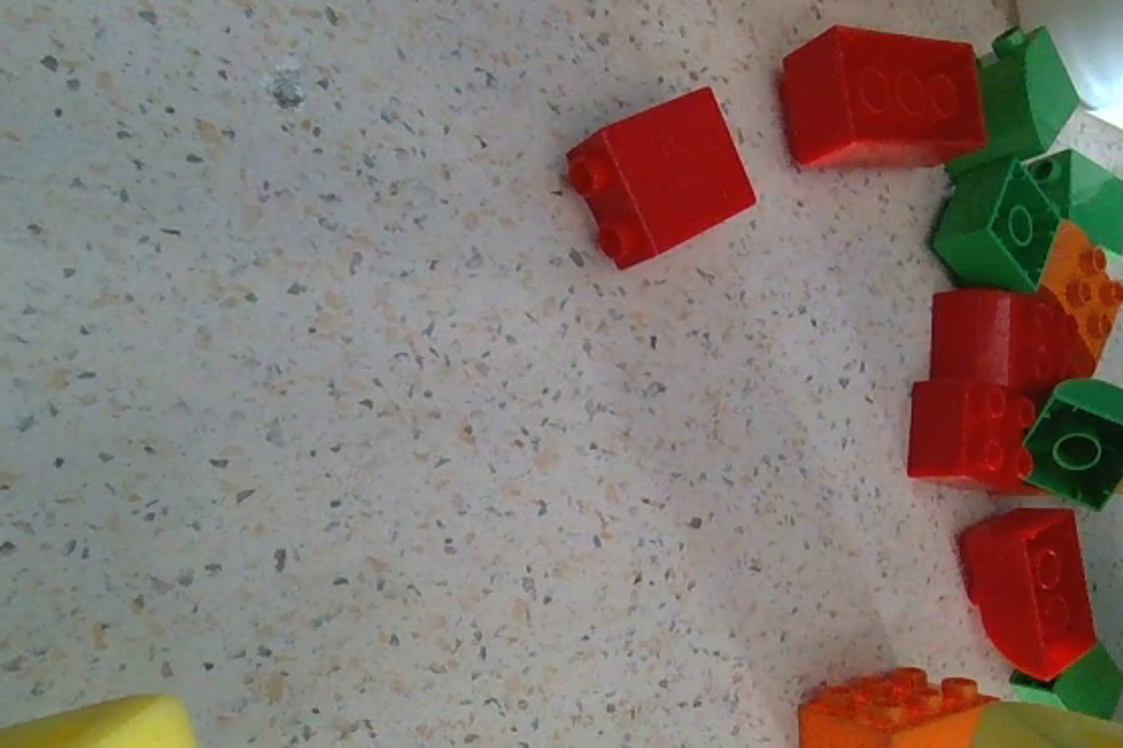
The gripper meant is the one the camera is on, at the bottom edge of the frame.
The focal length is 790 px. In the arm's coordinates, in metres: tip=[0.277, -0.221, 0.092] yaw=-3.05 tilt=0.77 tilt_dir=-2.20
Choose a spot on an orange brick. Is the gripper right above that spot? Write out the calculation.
Orange brick: pixel (892, 732)
Going straight down, the gripper lands at: (369, 643)
Gap right in the image ≈ 0.124 m
Gap up in the image ≈ -0.028 m
Image right, in the arm's axes = (cos(yaw), sin(yaw)) = (cos(-3.05), sin(-3.05)) = (-0.996, -0.091)
Image up, in the arm's axes = (-sin(yaw), cos(yaw)) = (0.091, -0.996)
Move = gap right · image right + gap up · image up = 0.124 · (-0.996, -0.091) + (-0.028) · (0.091, -0.996) = (-0.126, 0.017) m
New position = tip + move = (0.277, -0.221) + (-0.126, 0.017) = (0.151, -0.204) m
Distance to move = √((-0.126)² + 0.017²) = 0.127 m
Lined up (within 0.02 m)? 0.127 ≥ 0.02, so no
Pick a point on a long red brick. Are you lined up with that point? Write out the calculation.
Long red brick: pixel (882, 95)
Going straight down, the gripper lands at: (369, 643)
Gap right in the image ≈ 0.132 m
Gap up in the image ≈ 0.143 m
Image right, in the arm's axes = (cos(yaw), sin(yaw)) = (cos(-3.05), sin(-3.05)) = (-0.996, -0.091)
Image up, in the arm's axes = (-sin(yaw), cos(yaw)) = (0.091, -0.996)
Move = gap right · image right + gap up · image up = 0.132 · (-0.996, -0.091) + 0.143 · (0.091, -0.996) = (-0.118, -0.154) m
New position = tip + move = (0.277, -0.221) + (-0.118, -0.154) = (0.159, -0.375) m
Distance to move = √((-0.118)² + (-0.154)²) = 0.194 m
Lined up (within 0.02 m)? 0.194 ≥ 0.02, so no
